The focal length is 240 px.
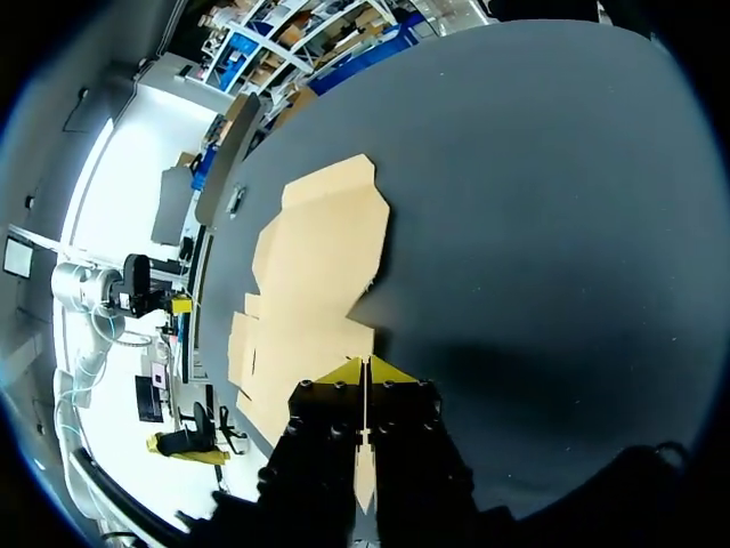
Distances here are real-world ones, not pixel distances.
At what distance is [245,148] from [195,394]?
121.79 inches

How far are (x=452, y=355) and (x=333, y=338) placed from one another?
11.9 centimetres

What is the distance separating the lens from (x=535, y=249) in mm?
129

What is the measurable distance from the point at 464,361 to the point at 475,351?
0.40 inches

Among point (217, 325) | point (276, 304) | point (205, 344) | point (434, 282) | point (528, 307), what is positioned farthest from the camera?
point (205, 344)

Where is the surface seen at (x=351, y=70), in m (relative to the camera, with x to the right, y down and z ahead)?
(-0.142, -1.829, 1.577)

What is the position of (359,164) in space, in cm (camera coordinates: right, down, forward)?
(-0.9, -12.6, 25.7)

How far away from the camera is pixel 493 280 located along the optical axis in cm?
14.5

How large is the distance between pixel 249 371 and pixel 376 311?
0.278m

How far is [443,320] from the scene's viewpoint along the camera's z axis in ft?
0.535

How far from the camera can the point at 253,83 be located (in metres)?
2.190

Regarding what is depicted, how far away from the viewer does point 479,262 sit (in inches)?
6.06

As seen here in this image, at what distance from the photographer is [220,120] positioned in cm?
234.8

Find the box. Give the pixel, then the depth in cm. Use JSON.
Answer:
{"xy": [314, 285], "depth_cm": 26.4}

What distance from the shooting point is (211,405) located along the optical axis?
2570 millimetres

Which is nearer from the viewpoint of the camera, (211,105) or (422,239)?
(422,239)

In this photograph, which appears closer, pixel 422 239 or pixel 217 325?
pixel 422 239

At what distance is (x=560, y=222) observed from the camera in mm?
119
